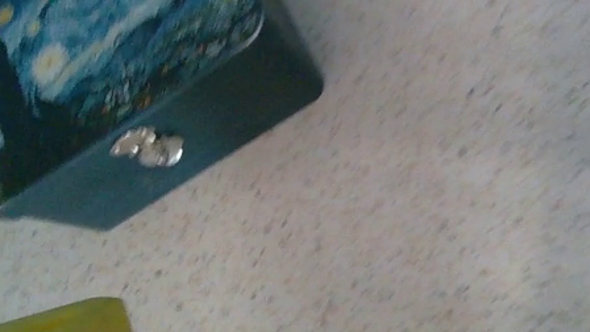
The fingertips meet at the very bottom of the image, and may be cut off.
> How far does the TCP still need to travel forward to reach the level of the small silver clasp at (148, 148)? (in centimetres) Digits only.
15.3
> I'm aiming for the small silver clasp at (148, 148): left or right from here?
left
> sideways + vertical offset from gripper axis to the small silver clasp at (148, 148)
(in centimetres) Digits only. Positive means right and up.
(-10.7, -4.6)
